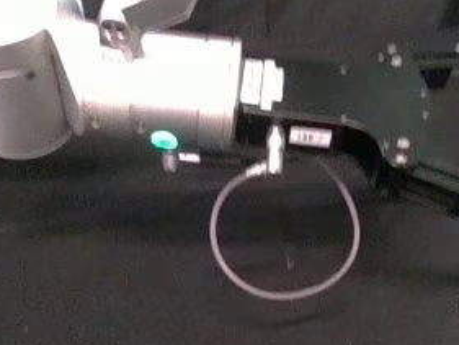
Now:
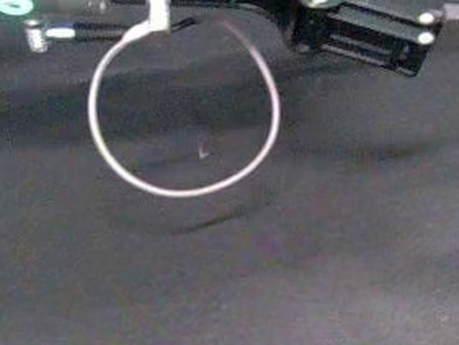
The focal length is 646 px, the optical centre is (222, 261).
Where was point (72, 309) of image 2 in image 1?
out of view
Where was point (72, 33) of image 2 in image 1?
[198, 158]
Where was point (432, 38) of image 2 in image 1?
out of view
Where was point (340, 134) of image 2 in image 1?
[406, 258]
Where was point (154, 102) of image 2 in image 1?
[250, 214]
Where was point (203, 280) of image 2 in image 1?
out of view
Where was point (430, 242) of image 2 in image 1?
out of view
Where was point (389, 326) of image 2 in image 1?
out of view
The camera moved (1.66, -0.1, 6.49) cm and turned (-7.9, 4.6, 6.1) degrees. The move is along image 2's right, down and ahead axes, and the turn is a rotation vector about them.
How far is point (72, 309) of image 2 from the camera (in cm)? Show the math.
Match in image 1: out of view, so can't triangulate
Estimated depth ≈ 26.9 cm
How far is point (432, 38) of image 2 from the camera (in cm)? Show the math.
Match in image 1: out of view, so can't triangulate
Estimated depth ≈ 24.0 cm
